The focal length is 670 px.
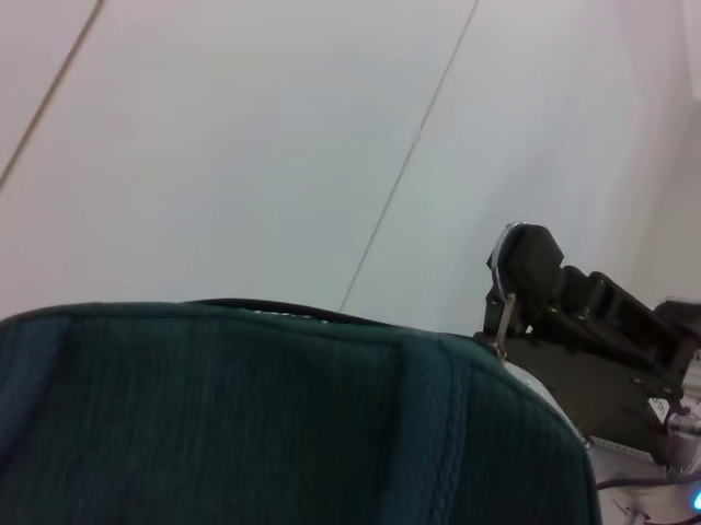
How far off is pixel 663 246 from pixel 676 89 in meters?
0.340

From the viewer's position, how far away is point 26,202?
1.317ft

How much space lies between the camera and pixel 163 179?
1.544 ft

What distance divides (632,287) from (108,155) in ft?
4.287

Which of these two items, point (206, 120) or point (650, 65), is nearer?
point (206, 120)

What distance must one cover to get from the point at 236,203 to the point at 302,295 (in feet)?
0.429

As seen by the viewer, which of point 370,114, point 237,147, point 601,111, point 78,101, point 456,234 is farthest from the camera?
point 601,111

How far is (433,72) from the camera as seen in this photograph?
2.225 feet

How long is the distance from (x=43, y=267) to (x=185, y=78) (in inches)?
6.22

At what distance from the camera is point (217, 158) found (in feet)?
1.643

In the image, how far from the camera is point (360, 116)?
0.613 m

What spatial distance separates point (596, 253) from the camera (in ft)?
4.008

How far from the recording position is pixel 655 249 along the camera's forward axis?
146.7cm

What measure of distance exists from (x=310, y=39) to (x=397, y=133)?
155 mm

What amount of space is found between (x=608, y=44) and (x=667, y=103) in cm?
38.3

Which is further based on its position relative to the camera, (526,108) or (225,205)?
(526,108)

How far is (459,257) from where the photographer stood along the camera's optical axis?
83.5cm

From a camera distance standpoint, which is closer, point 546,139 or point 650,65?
point 546,139

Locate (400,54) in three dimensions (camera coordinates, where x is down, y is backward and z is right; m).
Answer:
(-0.199, -0.630, 0.053)

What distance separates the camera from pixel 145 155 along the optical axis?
0.454 m

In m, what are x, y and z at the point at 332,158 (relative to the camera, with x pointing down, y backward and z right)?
(-0.097, -0.600, -0.010)

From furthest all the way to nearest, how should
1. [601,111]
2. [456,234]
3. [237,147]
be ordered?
[601,111] > [456,234] > [237,147]

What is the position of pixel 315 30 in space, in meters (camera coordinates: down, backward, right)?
(-0.191, -0.542, -0.022)
